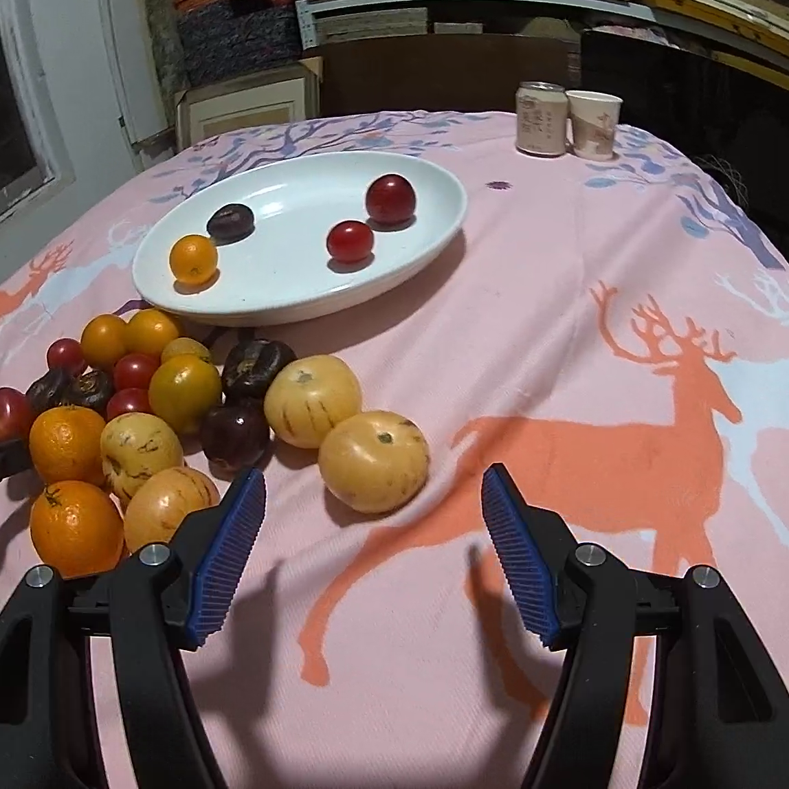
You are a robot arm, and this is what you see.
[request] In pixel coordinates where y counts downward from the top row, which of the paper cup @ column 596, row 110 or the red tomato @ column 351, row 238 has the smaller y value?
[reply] The paper cup
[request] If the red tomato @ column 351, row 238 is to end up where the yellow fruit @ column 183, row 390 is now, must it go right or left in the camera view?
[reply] Left
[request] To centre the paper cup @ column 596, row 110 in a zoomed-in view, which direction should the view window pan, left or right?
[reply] Right
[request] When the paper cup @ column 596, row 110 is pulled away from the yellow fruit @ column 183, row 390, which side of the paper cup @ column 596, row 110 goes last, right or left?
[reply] Left
